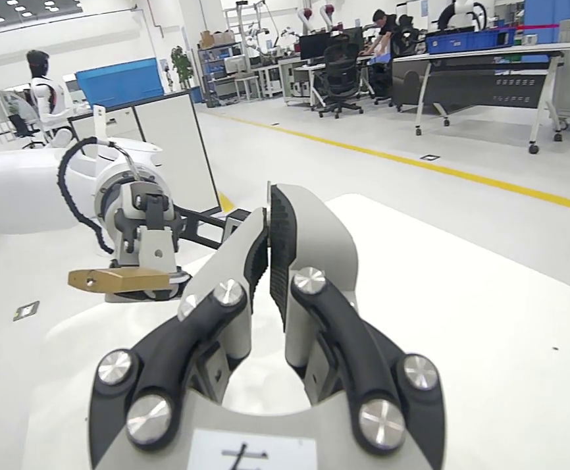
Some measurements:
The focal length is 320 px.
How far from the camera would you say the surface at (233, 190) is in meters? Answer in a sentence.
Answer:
In this image, the depth of the surface at (233, 190) is roughly 2.68 meters.
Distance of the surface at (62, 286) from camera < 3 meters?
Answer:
yes
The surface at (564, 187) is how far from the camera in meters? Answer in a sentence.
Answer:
The surface at (564, 187) is at a depth of 1.83 meters.
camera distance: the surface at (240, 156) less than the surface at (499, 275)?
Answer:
no
